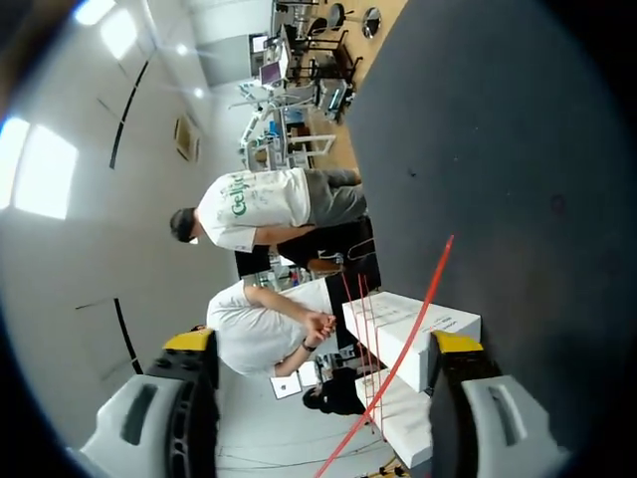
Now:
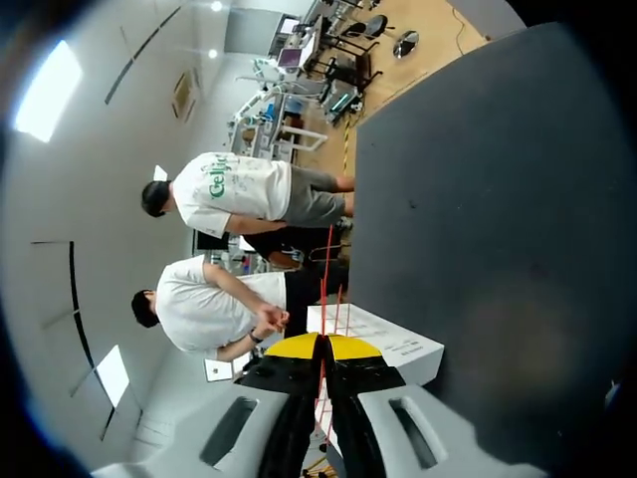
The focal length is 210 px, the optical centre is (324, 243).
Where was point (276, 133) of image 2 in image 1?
[285, 147]
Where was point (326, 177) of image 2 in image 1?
[343, 172]
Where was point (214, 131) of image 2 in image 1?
[227, 162]
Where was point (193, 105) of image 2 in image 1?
[198, 144]
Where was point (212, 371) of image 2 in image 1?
[280, 388]
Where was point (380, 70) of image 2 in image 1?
[359, 55]
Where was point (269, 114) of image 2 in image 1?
[272, 131]
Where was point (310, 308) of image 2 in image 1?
[344, 305]
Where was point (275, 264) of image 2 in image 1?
[319, 271]
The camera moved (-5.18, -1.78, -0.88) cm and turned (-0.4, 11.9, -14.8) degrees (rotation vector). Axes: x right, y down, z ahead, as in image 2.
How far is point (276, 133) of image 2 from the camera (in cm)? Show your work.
In image 1: (285, 147)
Lens distortion: too large to triangulate
Estimated depth ≈ 260.9 cm
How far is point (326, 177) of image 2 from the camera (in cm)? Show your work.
In image 1: (343, 172)
Lens distortion: small
With the camera's turn undone = (343, 172) rotated by (0.4, -11.9, 14.8) degrees = (317, 172)
Parallax in x = 317 - 326 = -9 px, too small to triangulate
Estimated depth ≈ 125.7 cm
